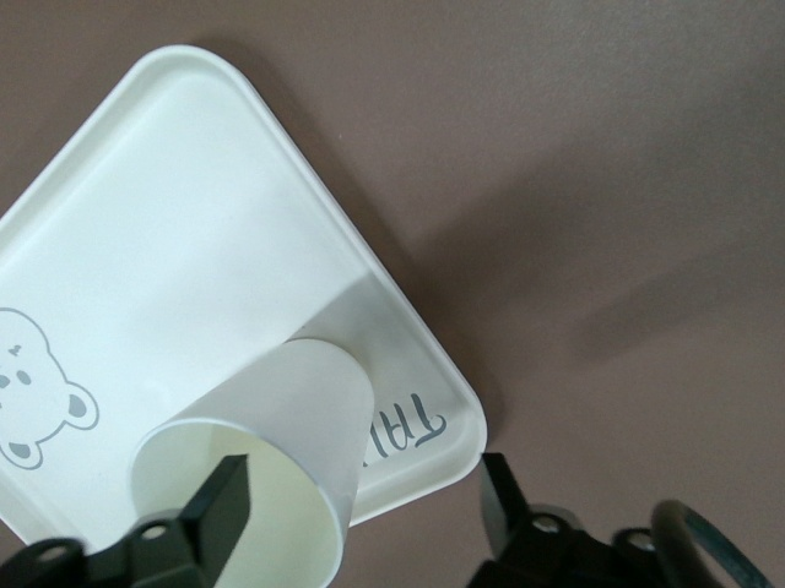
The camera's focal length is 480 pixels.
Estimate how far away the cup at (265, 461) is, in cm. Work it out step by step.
True size ~ 6.5 cm
Edge pixels: (147, 436), (357, 482)
Apparent size = sqrt((357 - 147)**2 + (482 - 436)**2) = 215 px
Distance from the camera = focal length * true size / apparent size = 480 * 6.5 / 215 = 14.5 cm
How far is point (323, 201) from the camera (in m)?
0.188
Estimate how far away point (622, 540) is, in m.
0.101
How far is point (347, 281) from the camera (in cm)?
20.0
